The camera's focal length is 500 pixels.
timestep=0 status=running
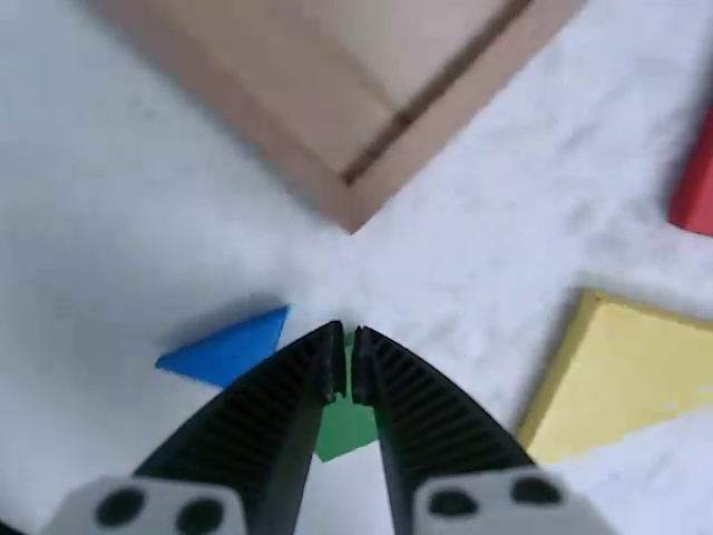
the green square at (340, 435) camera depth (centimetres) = 15.0
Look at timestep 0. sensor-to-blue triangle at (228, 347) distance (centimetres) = 15.0
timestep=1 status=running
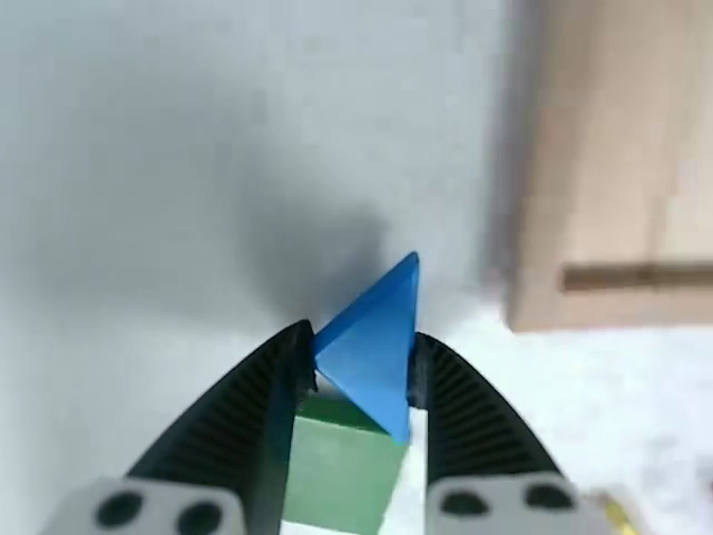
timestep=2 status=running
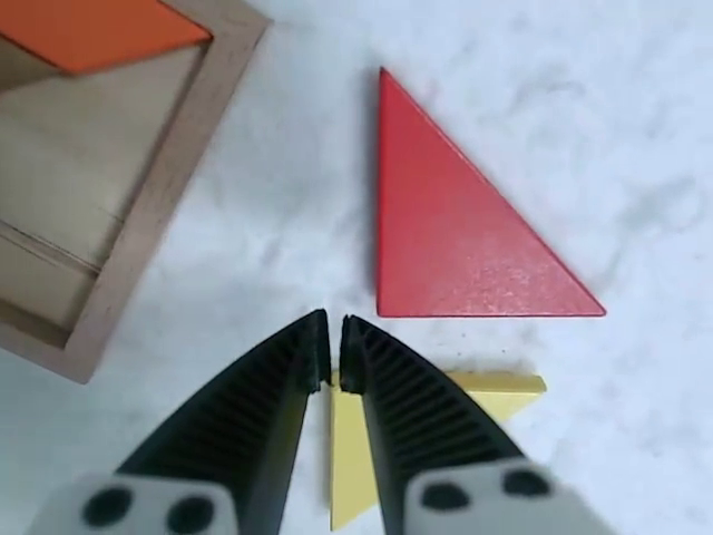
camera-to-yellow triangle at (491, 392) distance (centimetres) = 15.7
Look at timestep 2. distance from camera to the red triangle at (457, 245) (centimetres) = 13.7
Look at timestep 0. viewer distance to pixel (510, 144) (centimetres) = 13.6
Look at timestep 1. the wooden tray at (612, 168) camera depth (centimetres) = 10.8
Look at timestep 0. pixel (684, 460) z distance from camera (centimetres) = 17.0
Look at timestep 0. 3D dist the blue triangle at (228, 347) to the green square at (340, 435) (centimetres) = 4.3
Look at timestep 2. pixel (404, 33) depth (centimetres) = 12.5
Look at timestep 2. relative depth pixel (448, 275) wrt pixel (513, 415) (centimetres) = -3.0
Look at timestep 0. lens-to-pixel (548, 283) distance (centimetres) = 14.9
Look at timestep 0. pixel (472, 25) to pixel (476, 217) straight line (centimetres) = 5.0
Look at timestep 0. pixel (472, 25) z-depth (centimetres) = 12.5
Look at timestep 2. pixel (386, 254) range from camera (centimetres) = 13.8
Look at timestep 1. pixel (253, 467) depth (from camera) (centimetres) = 8.3
